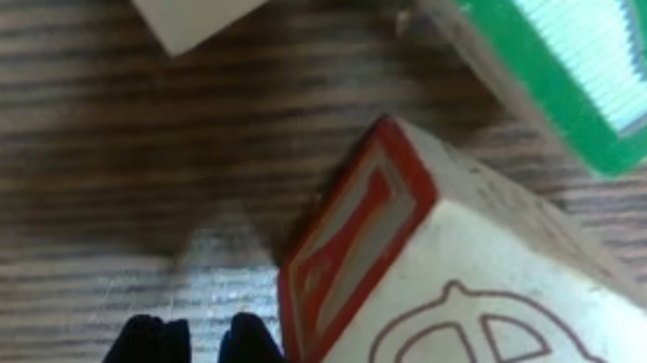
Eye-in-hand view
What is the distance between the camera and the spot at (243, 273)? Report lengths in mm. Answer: 113 millimeters
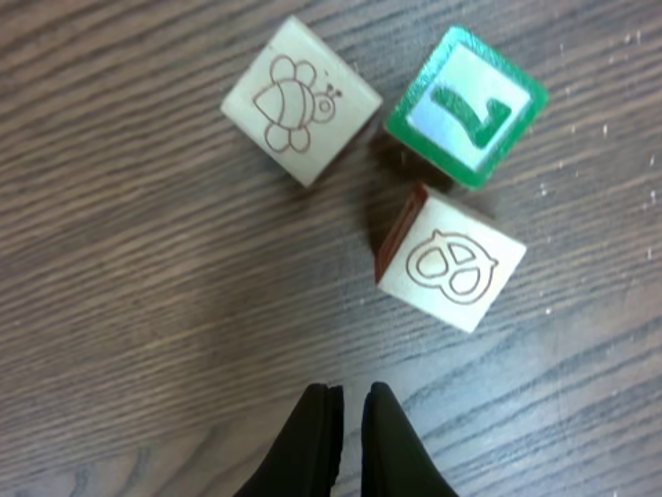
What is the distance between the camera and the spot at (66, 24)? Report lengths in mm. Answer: 139 millimeters
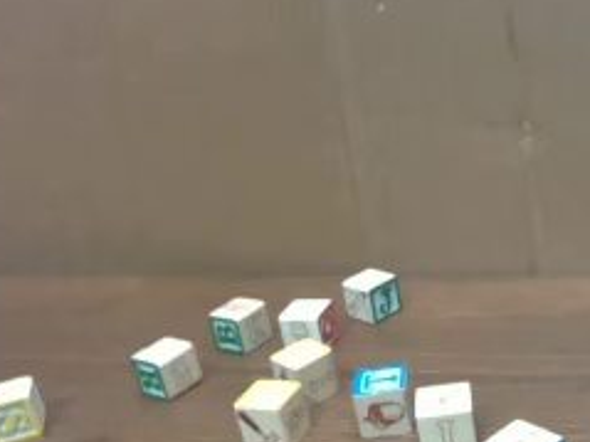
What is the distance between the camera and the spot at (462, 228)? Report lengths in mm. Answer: 648 millimeters
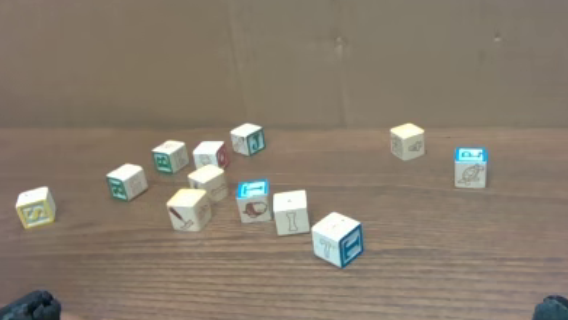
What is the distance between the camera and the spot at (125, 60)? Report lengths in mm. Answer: 736 millimeters
